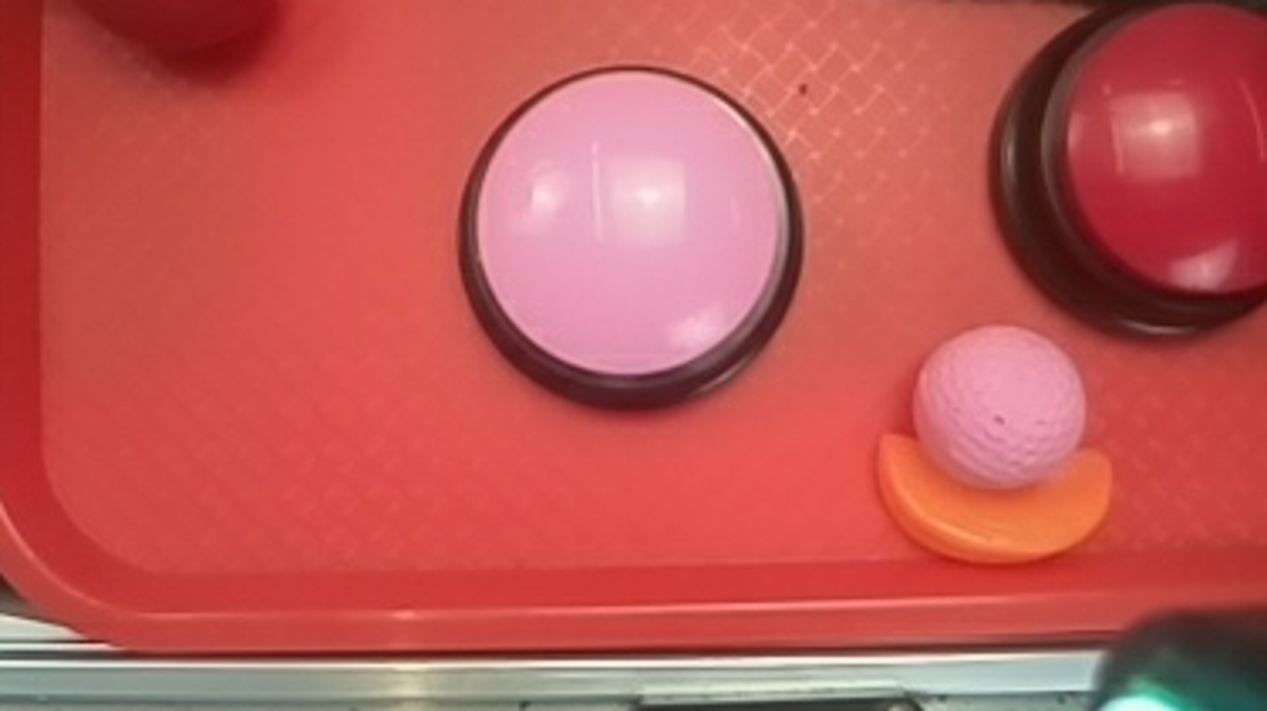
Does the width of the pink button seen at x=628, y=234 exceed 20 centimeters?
No

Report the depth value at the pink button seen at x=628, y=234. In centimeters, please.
25.4 centimeters

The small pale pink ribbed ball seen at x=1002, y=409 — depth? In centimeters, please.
25.3 centimeters

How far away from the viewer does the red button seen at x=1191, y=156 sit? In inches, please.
10.0 inches

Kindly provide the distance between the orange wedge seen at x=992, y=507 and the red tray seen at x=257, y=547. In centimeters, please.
18.6 centimeters

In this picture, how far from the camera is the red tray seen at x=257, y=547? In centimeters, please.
28.3 centimeters

